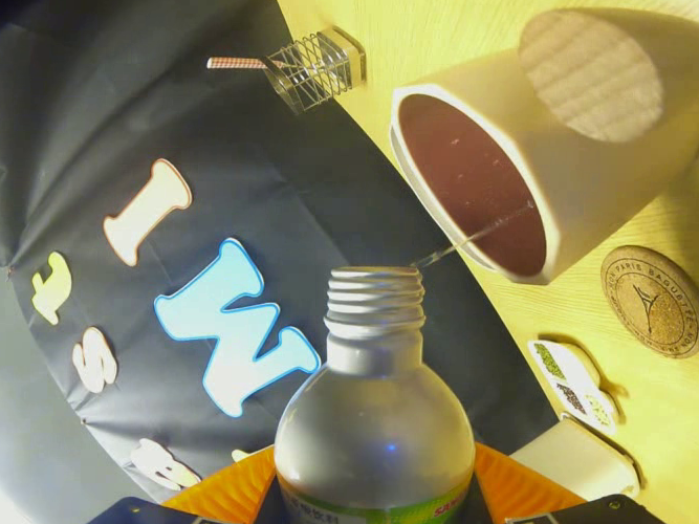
The cup at pixel [534, 166] closer than 11 centimetres to the lens?
Yes
Looking at this photo, is the small patterned card at pixel [572, 385] farther from the camera than the round cork coaster at pixel [655, 301]?
Yes
From the camera, how far is the bottle at pixel [374, 438]? Report lengths in centimetres. Tell me briefly.
About 7.8 centimetres from the camera.
